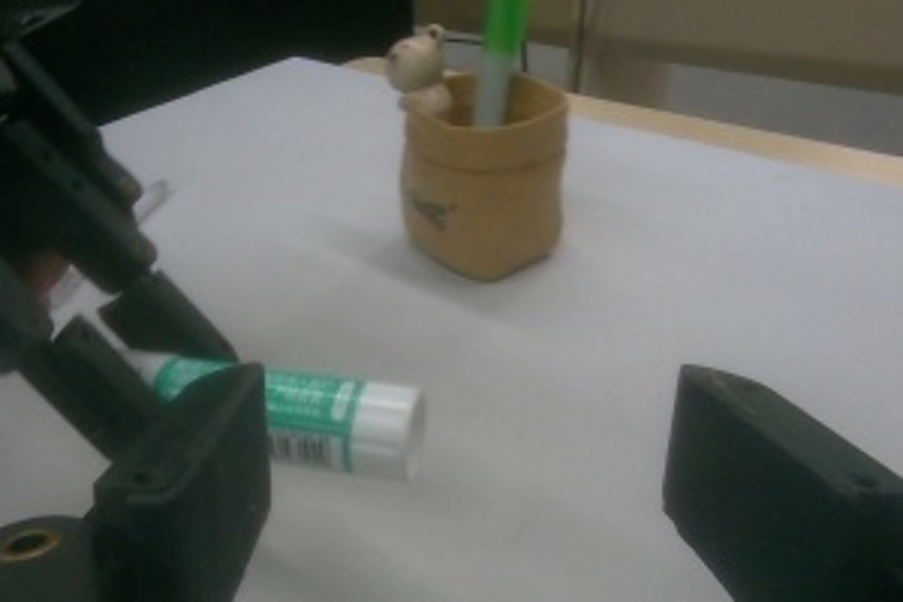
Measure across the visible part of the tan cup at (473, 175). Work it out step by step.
Actual span ≈ 7.5 cm
Edge pixels: (401, 172), (557, 180)
Span in the image = √((557 - 401)² + (180 - 172)²) = 156 px
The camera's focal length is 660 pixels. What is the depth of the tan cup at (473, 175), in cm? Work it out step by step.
Depth = focal length × actual span / span in the image = 660 × 7.5 / 156 = 31.7 cm
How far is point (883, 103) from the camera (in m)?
1.36
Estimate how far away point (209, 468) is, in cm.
7.4
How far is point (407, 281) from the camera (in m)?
0.33
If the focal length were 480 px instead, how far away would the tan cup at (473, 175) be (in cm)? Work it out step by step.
Depth = focal length × actual span / span in the image = 480 × 7.5 / 156 = 23.1 cm
